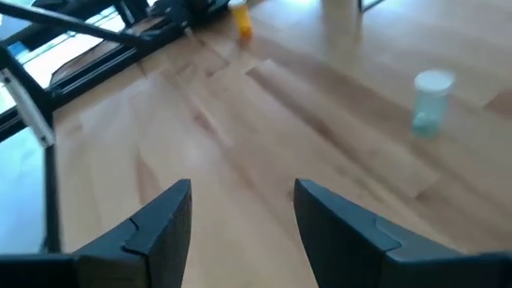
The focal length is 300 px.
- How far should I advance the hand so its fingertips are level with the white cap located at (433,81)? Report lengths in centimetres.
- 15.9 cm
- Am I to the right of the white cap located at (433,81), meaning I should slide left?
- no
